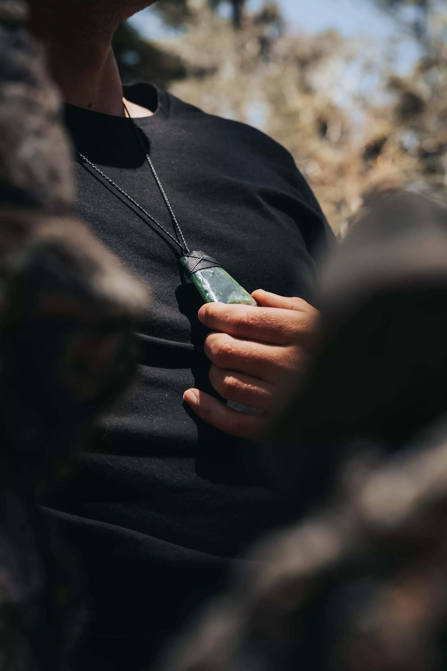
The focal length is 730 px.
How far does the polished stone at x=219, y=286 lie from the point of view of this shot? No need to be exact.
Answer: Approximately 491mm.
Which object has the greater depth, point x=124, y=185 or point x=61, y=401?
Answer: The more distant is point x=124, y=185.
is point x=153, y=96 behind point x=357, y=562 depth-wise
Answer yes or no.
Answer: Yes.
